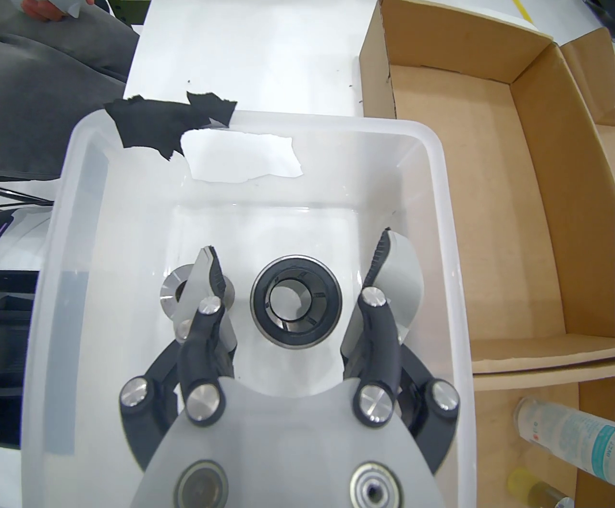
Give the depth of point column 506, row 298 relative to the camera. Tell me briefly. The z-distance from the camera to point column 506, row 298 is 206 millimetres.
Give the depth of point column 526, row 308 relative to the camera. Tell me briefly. The z-distance from the camera to point column 526, row 308 is 205 millimetres.
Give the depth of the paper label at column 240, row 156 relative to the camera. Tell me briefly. The z-distance from the camera to the paper label at column 240, row 156 is 146 millimetres.
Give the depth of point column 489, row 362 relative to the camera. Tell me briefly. The z-distance from the camera to point column 489, row 362 is 129 millimetres.
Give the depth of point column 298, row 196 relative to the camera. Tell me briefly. The z-distance from the camera to point column 298, row 196 is 200 millimetres.
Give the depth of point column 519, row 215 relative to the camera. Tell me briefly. The z-distance from the camera to point column 519, row 215 is 226 millimetres.
